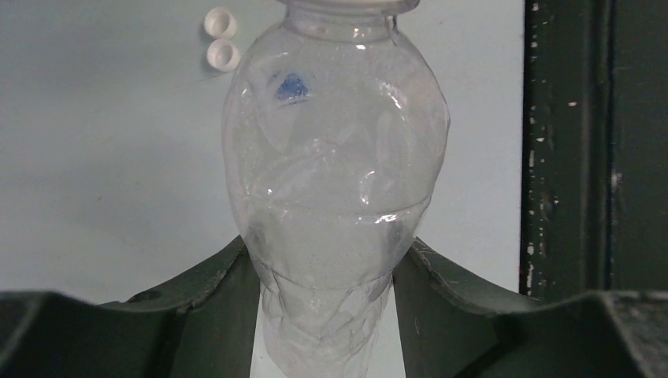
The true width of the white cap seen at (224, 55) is 3 cm.
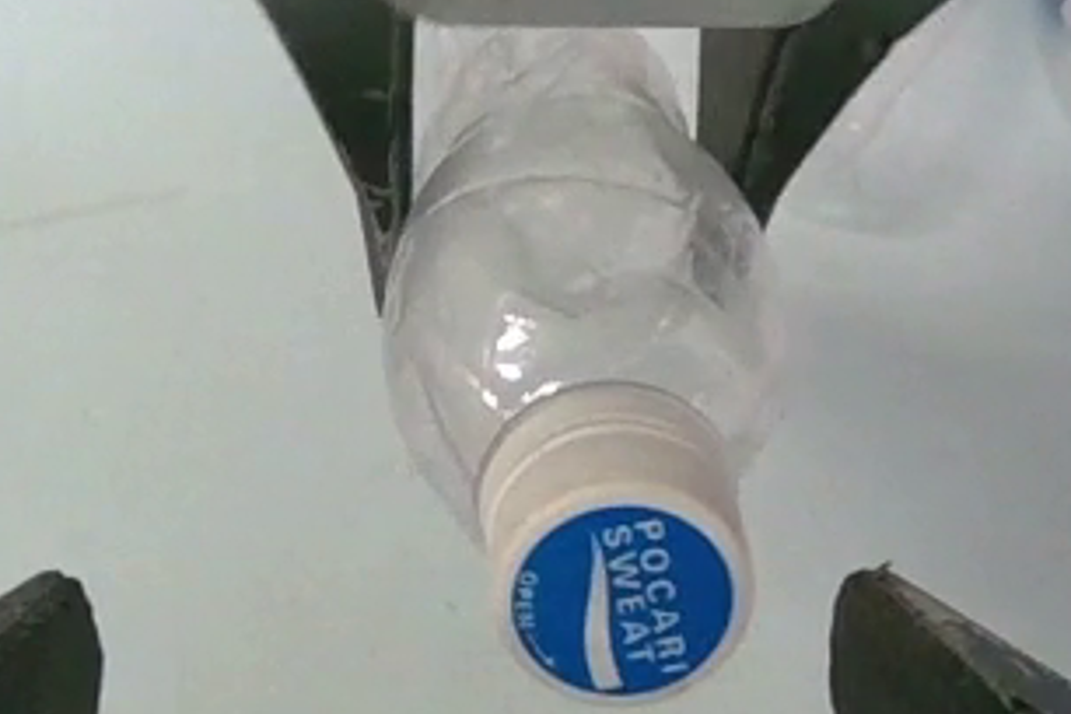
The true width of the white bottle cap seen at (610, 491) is 3 cm.
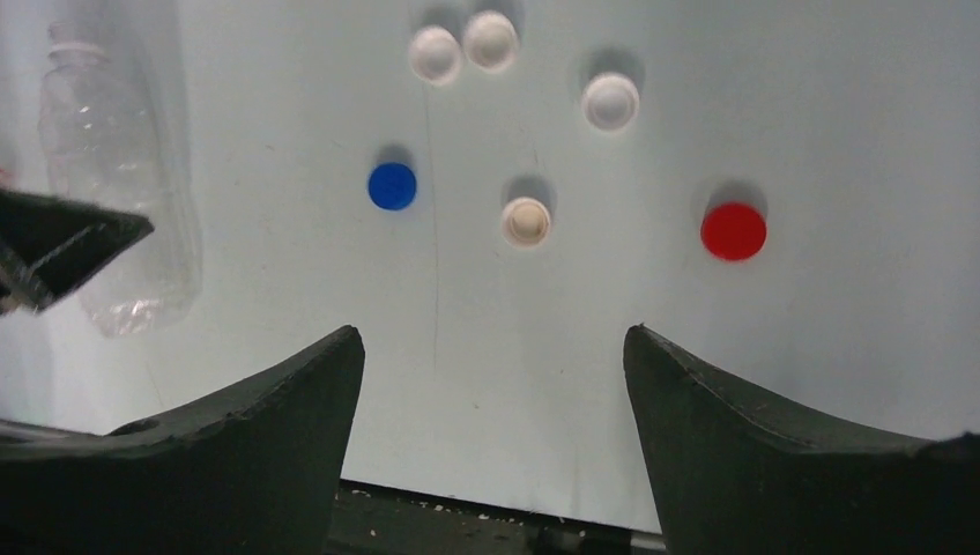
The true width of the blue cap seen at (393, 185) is 3 cm.
